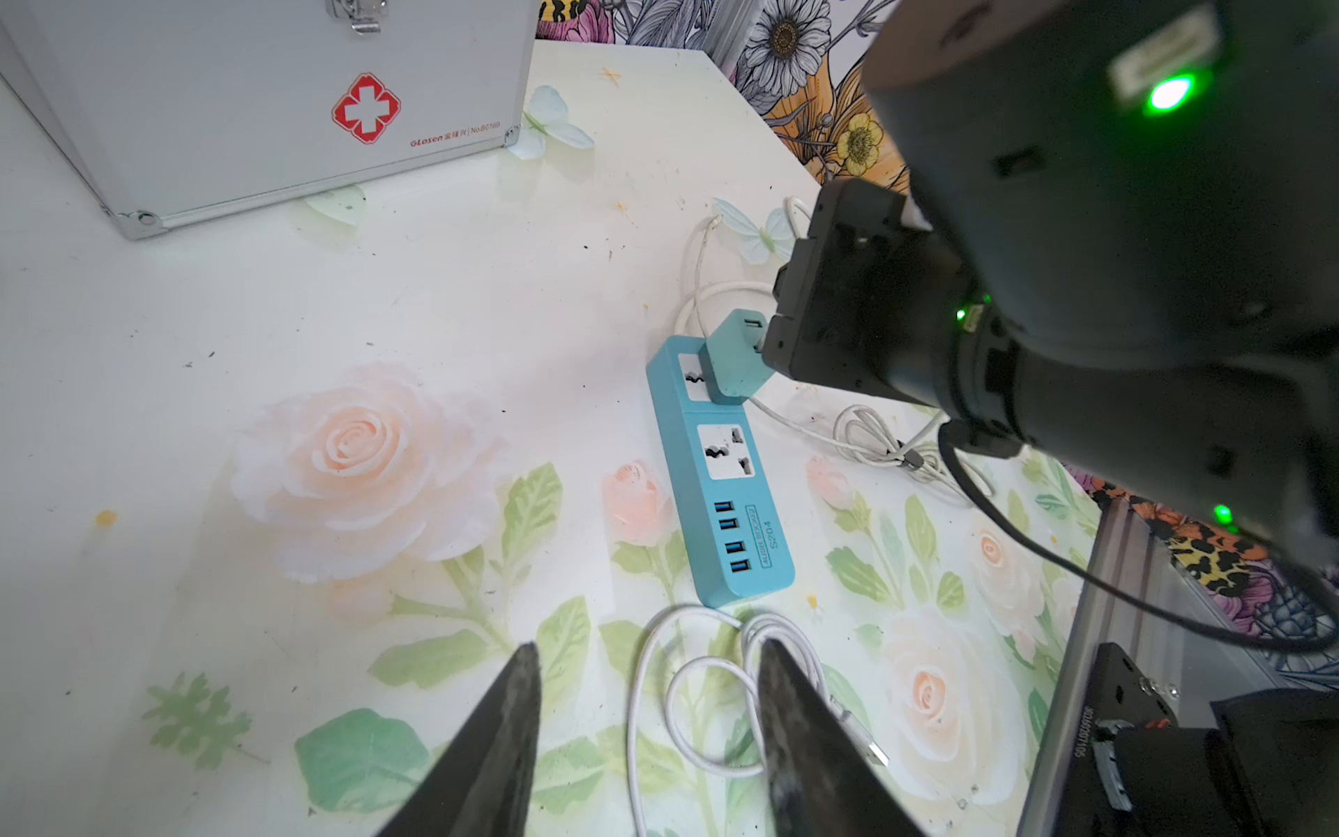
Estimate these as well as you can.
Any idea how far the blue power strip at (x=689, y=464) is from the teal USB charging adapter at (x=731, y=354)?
My estimate is 6.8 cm.

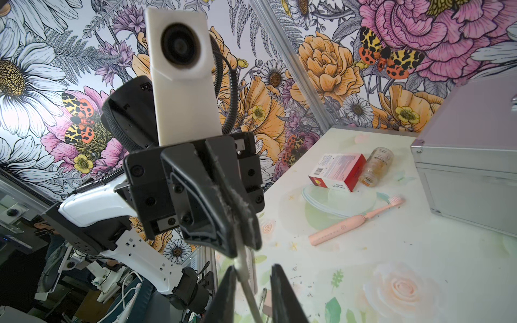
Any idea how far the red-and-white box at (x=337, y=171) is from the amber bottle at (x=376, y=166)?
My estimate is 9.5 cm.

